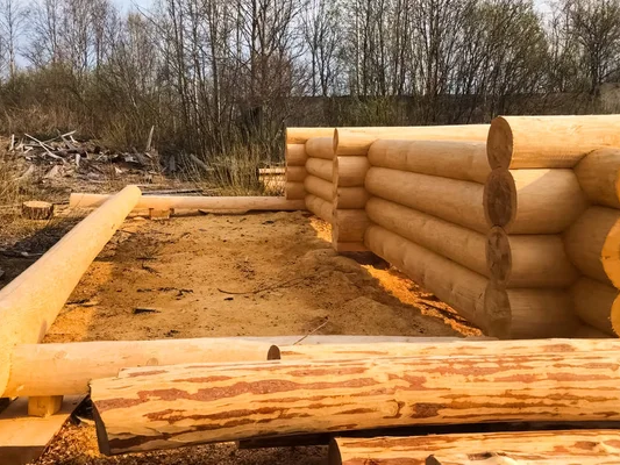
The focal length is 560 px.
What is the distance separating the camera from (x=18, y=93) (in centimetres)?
2197

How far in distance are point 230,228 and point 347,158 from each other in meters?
3.24

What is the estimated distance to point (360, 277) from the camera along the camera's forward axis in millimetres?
5999

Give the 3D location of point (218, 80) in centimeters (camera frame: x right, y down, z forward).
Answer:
(-271, -447, 1656)

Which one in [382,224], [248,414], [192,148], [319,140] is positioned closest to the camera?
[248,414]

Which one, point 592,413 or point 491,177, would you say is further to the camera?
point 491,177

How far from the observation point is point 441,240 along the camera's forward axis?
4.46 meters

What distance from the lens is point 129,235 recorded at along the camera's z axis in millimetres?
8570

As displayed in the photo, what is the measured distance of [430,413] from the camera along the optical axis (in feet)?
7.13

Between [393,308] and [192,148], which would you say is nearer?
[393,308]

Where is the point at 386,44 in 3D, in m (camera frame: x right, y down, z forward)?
(2.67, -6.53, 19.64)

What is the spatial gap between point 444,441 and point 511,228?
1639mm

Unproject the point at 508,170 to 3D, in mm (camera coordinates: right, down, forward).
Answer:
(1171, -367, 3343)

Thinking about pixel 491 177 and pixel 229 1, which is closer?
pixel 491 177

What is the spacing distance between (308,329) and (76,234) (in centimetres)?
271

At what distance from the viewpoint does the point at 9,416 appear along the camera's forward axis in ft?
9.38

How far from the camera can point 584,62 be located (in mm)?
21609

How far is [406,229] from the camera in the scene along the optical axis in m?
5.24

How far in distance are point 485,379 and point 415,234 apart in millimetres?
2850

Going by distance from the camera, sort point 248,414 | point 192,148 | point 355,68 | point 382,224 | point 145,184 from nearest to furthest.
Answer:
point 248,414
point 382,224
point 145,184
point 192,148
point 355,68

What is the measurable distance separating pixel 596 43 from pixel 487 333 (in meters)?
22.4

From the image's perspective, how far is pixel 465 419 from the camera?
2212mm

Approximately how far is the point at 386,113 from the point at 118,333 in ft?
40.2
